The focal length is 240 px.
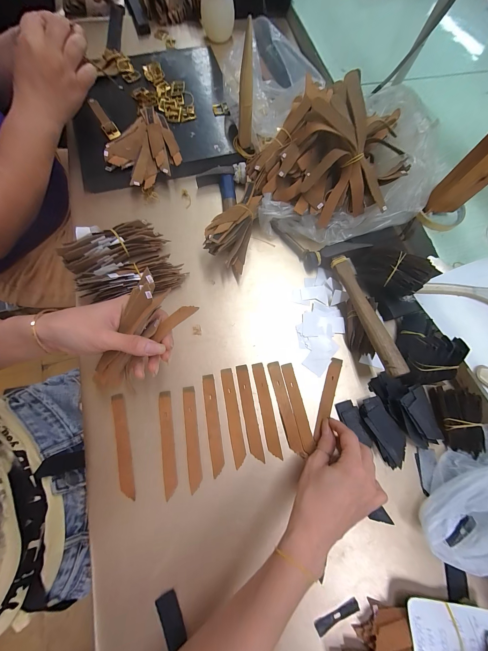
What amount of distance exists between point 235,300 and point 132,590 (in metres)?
0.372

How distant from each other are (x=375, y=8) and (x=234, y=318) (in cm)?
90.0

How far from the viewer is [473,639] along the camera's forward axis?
244mm

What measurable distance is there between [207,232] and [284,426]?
295 millimetres

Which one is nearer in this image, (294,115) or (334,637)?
(334,637)

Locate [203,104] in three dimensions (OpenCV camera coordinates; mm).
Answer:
(-77, -421, 450)

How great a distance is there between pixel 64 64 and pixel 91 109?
0.522 feet

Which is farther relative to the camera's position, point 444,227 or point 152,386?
point 444,227

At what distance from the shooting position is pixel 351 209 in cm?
37.1

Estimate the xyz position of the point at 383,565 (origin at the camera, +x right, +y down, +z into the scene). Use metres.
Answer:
(0.166, 0.286, 0.281)

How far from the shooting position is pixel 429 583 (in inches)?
10.83

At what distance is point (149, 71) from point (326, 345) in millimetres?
608

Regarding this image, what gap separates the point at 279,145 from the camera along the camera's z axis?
14.57 inches

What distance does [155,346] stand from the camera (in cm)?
24.3

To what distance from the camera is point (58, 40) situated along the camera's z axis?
0.299 meters

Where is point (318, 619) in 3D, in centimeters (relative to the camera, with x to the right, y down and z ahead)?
(8.4, 33.0, 26.6)

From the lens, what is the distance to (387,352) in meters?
0.296

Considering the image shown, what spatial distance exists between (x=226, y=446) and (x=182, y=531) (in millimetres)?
107

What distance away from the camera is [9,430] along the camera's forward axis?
31.1cm

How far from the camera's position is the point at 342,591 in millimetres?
272

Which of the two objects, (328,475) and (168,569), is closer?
(328,475)
